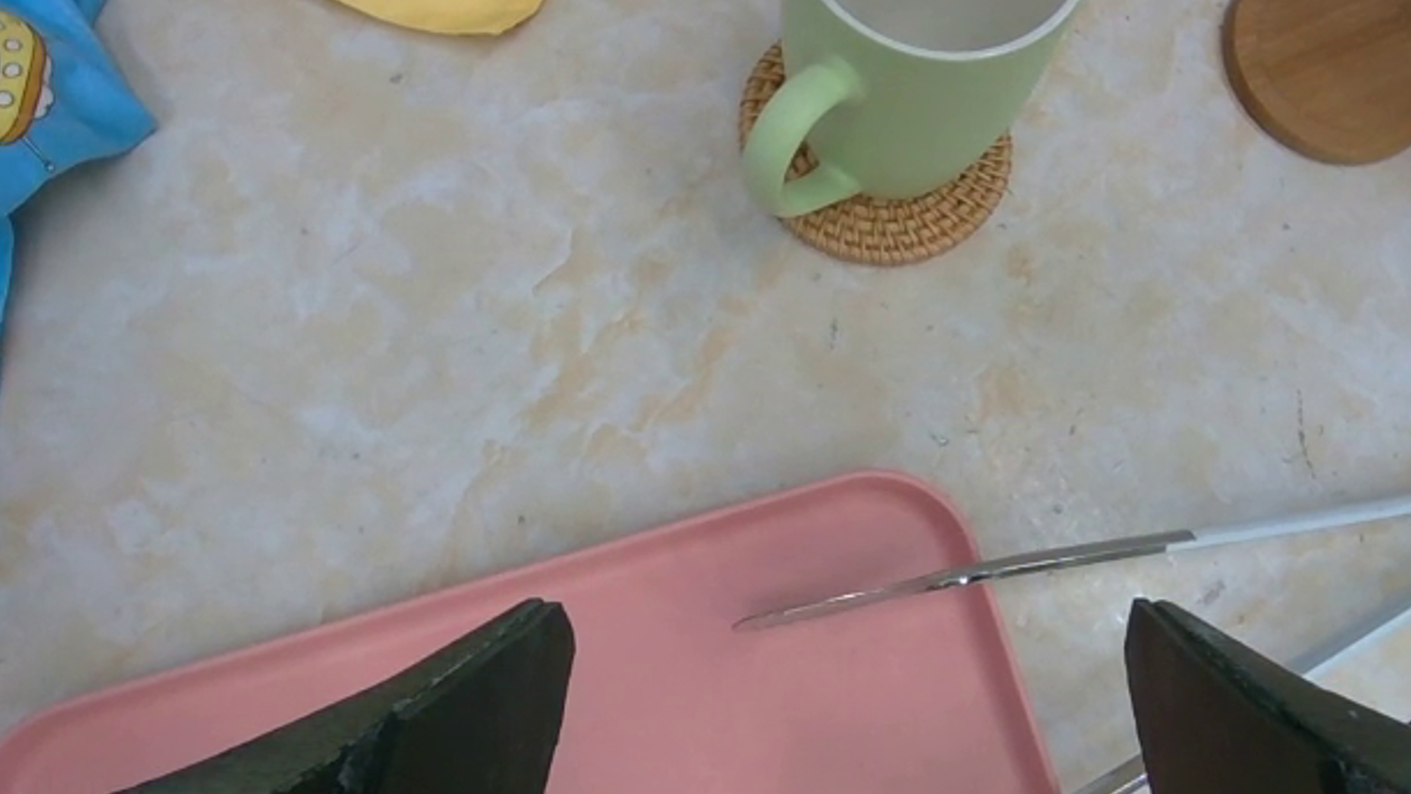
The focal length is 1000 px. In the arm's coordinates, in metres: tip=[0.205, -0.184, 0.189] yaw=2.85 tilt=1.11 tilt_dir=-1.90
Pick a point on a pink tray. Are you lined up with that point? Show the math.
Pink tray: pixel (782, 758)
Going straight down, the gripper lands at: (798, 687)
Error right in the picture ≈ -0.005 m
Error up in the picture ≈ -0.022 m
Picture right, in the arm's axes = (cos(yaw), sin(yaw)) = (cos(2.85), sin(2.85)) = (-0.958, 0.287)
Picture up, in the arm's axes = (-sin(yaw), cos(yaw)) = (-0.287, -0.958)
Move = error right · picture right + error up · picture up = -0.005 · (-0.958, 0.287) + (-0.022) · (-0.287, -0.958) = (0.011, 0.020) m
Target = tip + move = (0.205, -0.184) + (0.011, 0.020) = (0.216, -0.164) m
Length of the move = √(0.011² + 0.020²) = 0.023 m
Lined up (within 0.02 m)? 0.023 ≥ 0.02, so no
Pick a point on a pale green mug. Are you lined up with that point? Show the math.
Pale green mug: pixel (954, 10)
Going straight down, the gripper lands at: (798, 687)
Error right in the picture ≈ 0.044 m
Error up in the picture ≈ 0.215 m
Picture right, in the arm's axes = (cos(yaw), sin(yaw)) = (cos(2.85), sin(2.85)) = (-0.958, 0.287)
Picture up, in the arm's axes = (-sin(yaw), cos(yaw)) = (-0.287, -0.958)
Move = error right · picture right + error up · picture up = 0.044 · (-0.958, 0.287) + 0.215 · (-0.287, -0.958) = (-0.104, -0.193) m
Target = tip + move = (0.205, -0.184) + (-0.104, -0.193) = (0.101, -0.377) m
Length of the move = √((-0.104)² + (-0.193)²) = 0.219 m
Lined up (within 0.02 m)? 0.219 ≥ 0.02, so no
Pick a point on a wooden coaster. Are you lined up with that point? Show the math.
Wooden coaster: pixel (1335, 45)
Going straight down, the gripper lands at: (798, 687)
Error right in the picture ≈ 0.202 m
Error up in the picture ≈ 0.244 m
Picture right, in the arm's axes = (cos(yaw), sin(yaw)) = (cos(2.85), sin(2.85)) = (-0.958, 0.287)
Picture up, in the arm's axes = (-sin(yaw), cos(yaw)) = (-0.287, -0.958)
Move = error right · picture right + error up · picture up = 0.202 · (-0.958, 0.287) + 0.244 · (-0.287, -0.958) = (-0.264, -0.176) m
Target = tip + move = (0.205, -0.184) + (-0.264, -0.176) = (-0.059, -0.360) m
Length of the move = √((-0.264)² + (-0.176)²) = 0.317 m
Lined up (within 0.02 m)? 0.317 ≥ 0.02, so no
